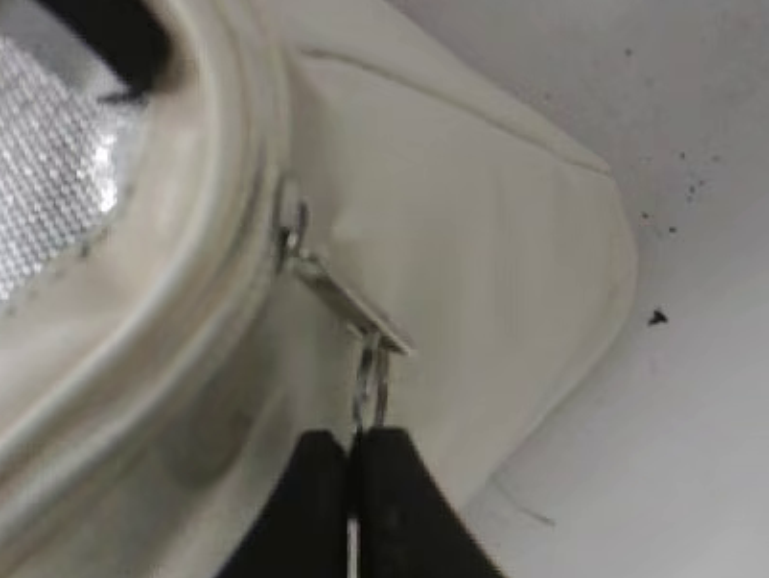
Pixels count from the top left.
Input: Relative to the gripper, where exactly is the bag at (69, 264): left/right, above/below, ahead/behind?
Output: left 34 mm, up 33 mm and forward 4 mm
